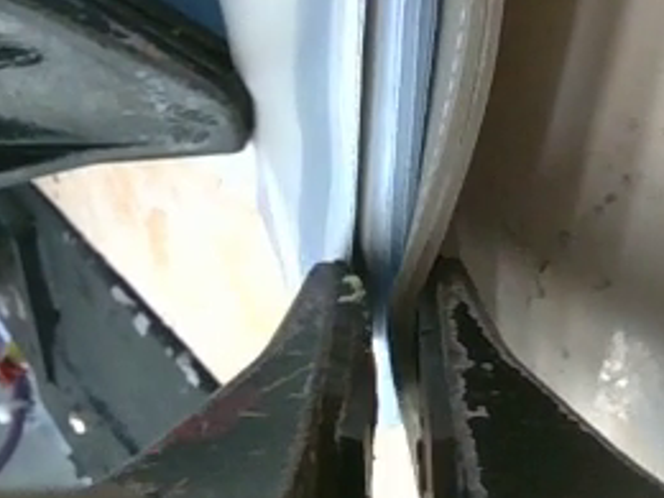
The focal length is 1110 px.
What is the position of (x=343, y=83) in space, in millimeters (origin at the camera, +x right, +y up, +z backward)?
(2, 20, -132)

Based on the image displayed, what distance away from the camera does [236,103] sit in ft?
0.594

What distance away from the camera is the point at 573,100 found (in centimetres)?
12.7

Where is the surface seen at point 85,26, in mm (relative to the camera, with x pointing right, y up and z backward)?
(-38, 35, -174)

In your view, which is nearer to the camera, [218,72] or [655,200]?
[655,200]

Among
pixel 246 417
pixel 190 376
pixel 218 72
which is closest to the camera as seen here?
pixel 246 417

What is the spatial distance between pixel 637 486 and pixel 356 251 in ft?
0.235

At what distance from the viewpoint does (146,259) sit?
306 millimetres

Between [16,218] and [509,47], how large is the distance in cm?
31.0

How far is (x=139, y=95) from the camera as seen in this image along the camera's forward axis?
182 mm

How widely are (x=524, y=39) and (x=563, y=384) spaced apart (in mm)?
48

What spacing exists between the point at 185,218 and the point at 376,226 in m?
0.134

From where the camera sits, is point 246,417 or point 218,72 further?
point 218,72

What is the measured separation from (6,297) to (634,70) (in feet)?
1.240

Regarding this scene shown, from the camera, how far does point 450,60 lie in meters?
0.122

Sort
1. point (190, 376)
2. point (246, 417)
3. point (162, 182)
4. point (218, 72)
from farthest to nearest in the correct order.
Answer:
point (190, 376), point (162, 182), point (218, 72), point (246, 417)

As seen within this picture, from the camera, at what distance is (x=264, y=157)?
0.179 m

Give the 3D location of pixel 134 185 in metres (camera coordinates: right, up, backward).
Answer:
(-0.051, 0.017, -0.294)

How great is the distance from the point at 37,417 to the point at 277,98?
0.373m

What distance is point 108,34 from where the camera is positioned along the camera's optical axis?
0.175 meters

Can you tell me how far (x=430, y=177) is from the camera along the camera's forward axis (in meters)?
0.131

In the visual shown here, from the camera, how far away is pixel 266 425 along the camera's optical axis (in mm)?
91

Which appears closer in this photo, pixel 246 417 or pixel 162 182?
pixel 246 417
